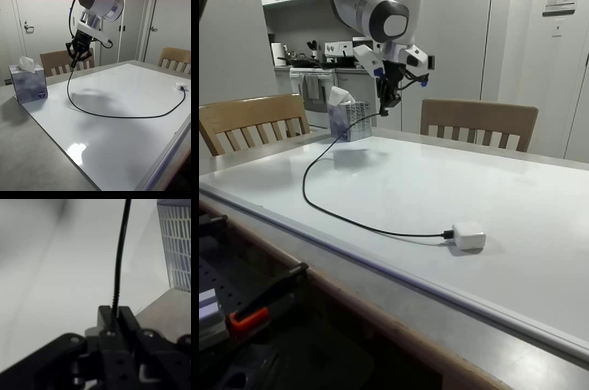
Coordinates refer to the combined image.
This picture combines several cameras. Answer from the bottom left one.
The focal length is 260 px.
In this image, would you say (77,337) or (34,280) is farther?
(34,280)

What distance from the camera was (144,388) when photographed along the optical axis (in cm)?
9.2

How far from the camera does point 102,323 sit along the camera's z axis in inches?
5.84

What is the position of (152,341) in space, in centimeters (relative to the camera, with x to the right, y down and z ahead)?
(2.7, 2.2, 12.4)

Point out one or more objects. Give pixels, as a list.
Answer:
- black cable (122, 242)

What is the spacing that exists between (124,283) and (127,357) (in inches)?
8.48

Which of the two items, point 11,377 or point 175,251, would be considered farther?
point 175,251

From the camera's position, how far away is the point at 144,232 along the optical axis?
306 mm

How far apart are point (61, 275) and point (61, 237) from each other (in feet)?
0.128

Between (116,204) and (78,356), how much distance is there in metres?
0.206

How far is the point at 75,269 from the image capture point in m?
0.275

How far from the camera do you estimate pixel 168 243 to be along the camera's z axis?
316 millimetres

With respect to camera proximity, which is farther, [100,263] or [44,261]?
[100,263]

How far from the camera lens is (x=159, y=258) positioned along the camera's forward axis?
328 millimetres

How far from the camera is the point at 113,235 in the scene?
286 mm

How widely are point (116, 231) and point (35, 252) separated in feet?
0.311

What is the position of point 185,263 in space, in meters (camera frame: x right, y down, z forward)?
(0.102, -0.036, 0.305)

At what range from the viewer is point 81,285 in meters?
0.284
